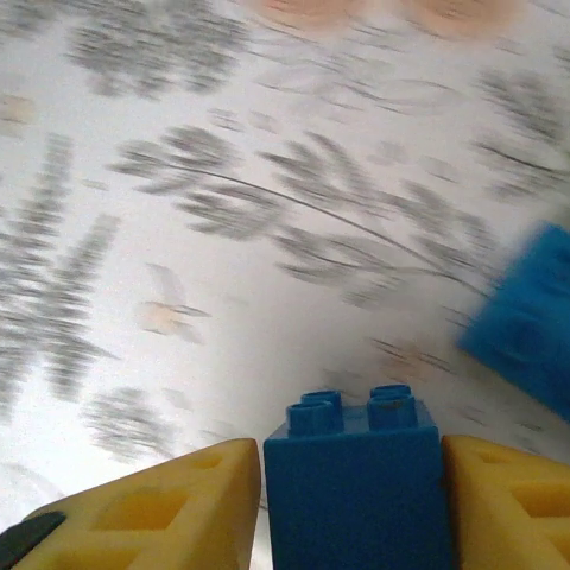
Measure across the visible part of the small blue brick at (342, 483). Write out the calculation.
Physical size: about 3.1 cm
Edges: (266, 490), (442, 475)
Size in pixels = sqrt((442 - 266)^2 + (490 - 475)^2) = 177 px
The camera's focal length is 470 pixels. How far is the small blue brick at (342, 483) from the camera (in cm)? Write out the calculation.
Depth = focal length * physical size / size in pixels = 470 * 3.1 / 177 = 8.2 cm
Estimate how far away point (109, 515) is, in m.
0.065
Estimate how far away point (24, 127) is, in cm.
12.8
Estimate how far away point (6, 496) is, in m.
0.119
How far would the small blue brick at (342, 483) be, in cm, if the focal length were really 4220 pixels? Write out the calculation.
Depth = focal length * physical size / size in pixels = 4220 * 3.1 / 177 = 73.9 cm
